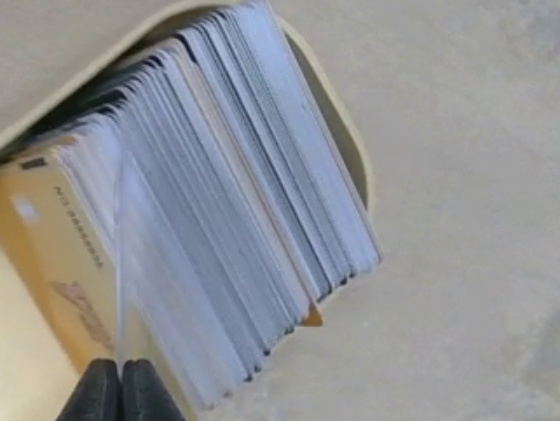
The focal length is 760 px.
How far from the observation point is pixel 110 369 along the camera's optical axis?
13.0 cm

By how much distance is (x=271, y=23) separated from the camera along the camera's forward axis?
8.36 inches

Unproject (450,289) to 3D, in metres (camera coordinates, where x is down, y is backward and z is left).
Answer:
(0.033, -0.325, -0.067)

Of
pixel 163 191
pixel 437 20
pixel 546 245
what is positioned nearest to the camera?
pixel 163 191

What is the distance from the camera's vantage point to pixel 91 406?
0.108 metres

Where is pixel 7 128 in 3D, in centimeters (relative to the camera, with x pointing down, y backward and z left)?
(-2.6, -22.9, 8.4)

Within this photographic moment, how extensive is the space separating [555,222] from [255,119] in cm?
18.7

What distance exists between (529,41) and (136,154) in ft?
0.654

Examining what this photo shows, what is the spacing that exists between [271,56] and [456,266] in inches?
5.86

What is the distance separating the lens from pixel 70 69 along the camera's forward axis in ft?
0.785

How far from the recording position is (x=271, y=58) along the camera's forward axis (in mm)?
212

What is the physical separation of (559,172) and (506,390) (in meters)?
0.094

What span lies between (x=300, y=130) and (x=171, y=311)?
0.202 feet

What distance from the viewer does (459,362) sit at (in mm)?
330

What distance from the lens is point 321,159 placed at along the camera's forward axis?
221mm

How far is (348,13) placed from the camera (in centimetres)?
29.0

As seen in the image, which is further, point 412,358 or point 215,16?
point 412,358

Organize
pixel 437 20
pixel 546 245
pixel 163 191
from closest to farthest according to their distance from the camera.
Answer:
pixel 163 191
pixel 437 20
pixel 546 245

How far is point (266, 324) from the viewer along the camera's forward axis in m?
0.215

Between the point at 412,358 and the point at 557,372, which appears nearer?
the point at 412,358

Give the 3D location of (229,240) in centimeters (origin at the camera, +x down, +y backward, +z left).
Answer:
(0.8, -20.8, 1.4)

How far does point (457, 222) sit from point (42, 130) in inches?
6.94
